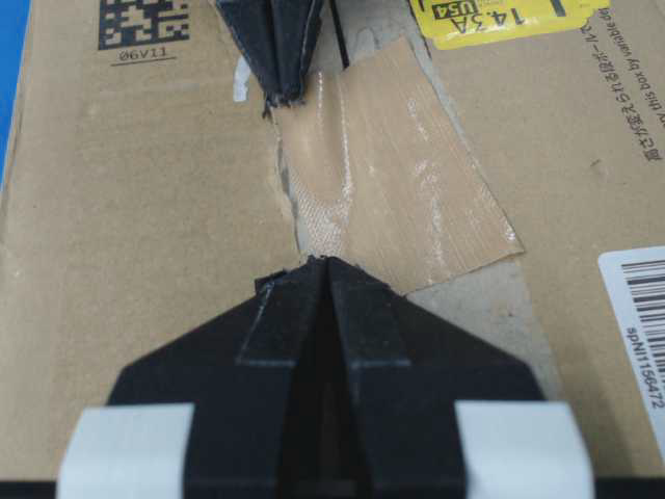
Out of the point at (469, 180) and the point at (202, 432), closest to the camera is the point at (202, 432).
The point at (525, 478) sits 7.9 centimetres from the camera.
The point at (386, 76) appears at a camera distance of 19.7 centimetres.
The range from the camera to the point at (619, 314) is 15.9 centimetres.
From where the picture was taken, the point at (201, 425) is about 8.2 centimetres away.
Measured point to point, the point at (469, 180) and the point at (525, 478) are 11.1 centimetres apart.
